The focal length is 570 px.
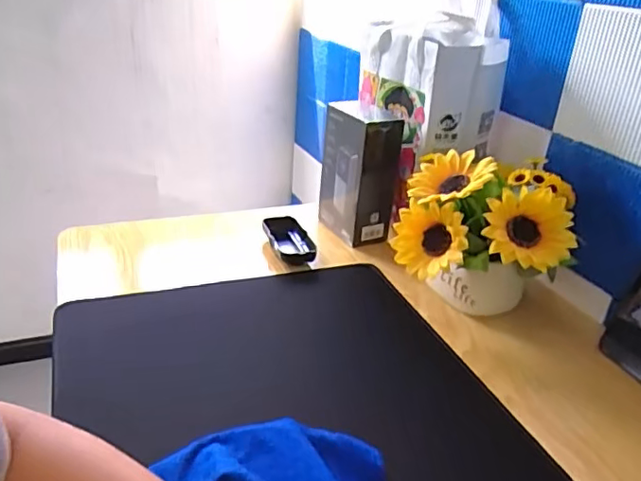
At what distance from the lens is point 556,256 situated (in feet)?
1.945

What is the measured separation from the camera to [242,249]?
887 mm

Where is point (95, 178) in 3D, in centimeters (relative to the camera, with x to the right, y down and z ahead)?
(-64.6, -17.8, 159.8)

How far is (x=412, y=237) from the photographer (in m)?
0.655

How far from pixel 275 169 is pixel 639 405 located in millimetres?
1209

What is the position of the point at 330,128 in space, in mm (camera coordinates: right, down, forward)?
(14, -159, 808)

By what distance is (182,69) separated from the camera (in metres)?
1.581

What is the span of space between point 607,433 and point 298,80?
1187mm

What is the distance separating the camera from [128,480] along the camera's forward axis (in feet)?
1.059

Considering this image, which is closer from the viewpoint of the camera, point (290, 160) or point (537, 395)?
point (537, 395)

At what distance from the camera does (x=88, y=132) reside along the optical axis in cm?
155.7

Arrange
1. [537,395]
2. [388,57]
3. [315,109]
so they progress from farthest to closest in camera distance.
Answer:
[315,109] → [388,57] → [537,395]

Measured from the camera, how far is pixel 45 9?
1.347 meters

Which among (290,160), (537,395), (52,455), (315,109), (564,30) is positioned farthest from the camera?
(290,160)

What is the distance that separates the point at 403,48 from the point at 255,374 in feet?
1.581

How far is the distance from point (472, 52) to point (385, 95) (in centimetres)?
14.1

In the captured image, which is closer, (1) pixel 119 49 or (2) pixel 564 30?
(2) pixel 564 30

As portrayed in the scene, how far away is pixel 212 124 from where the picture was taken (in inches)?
64.36

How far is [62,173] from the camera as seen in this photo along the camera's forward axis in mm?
1579

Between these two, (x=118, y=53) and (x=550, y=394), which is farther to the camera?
(x=118, y=53)

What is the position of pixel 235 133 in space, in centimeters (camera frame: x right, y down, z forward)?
(-24.7, -31.1, 163.8)

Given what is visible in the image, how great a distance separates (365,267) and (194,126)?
1.043 m

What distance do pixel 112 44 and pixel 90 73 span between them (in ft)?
0.323
